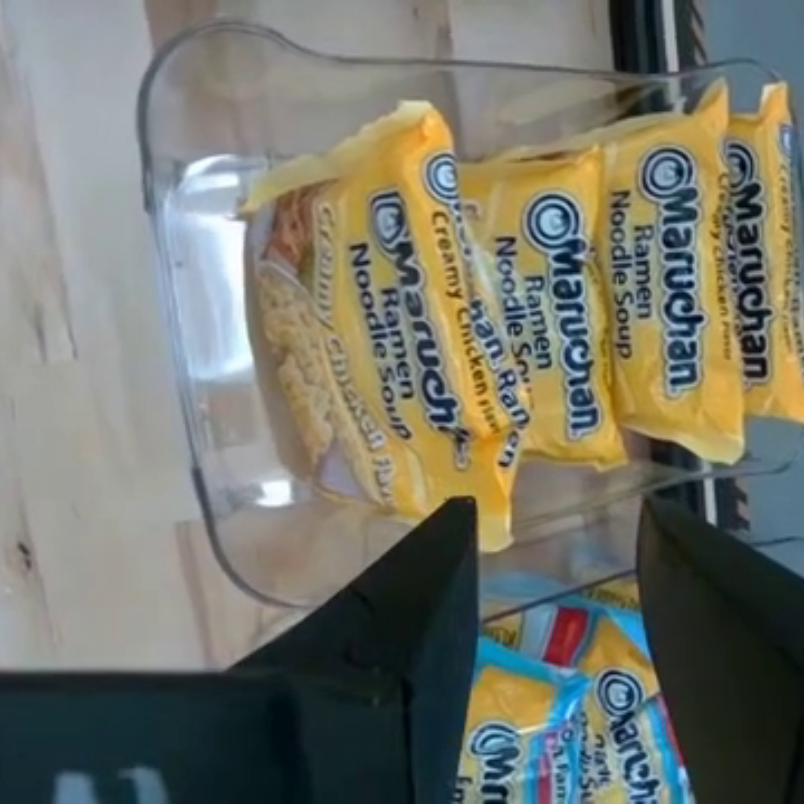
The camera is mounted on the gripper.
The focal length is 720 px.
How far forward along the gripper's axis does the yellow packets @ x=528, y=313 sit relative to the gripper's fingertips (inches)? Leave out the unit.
7.2

